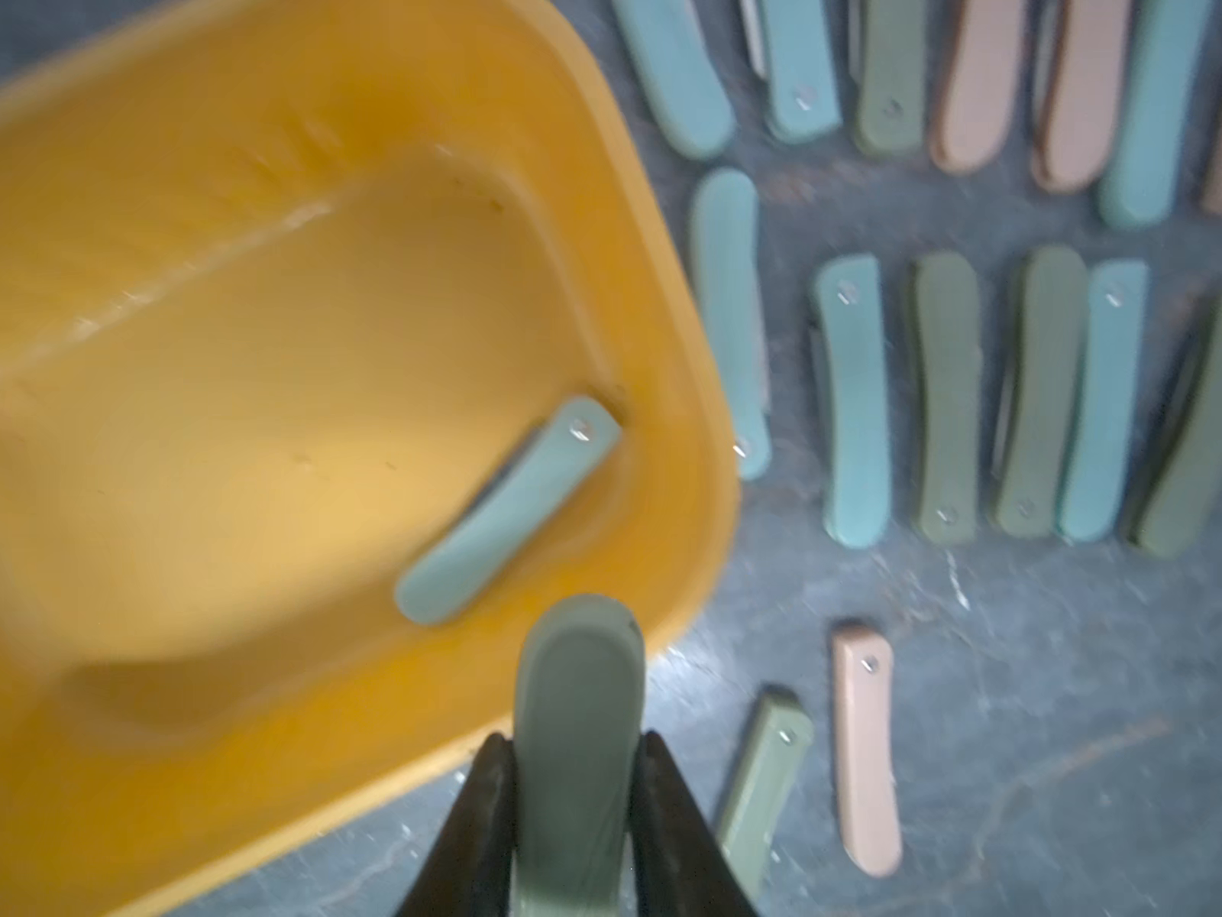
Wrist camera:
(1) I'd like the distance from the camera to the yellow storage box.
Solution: 13.7 cm
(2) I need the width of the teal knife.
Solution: 2.4 cm
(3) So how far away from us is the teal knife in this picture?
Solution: 18.3 cm
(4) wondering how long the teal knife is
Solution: 9.9 cm
